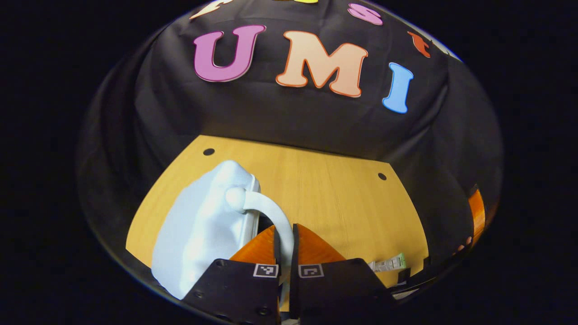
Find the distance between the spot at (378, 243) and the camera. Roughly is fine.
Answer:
~35 centimetres
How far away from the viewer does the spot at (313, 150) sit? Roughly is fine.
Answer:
~70 centimetres
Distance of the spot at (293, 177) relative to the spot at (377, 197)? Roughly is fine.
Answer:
~37 centimetres
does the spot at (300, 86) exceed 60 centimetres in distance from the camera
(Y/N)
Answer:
N
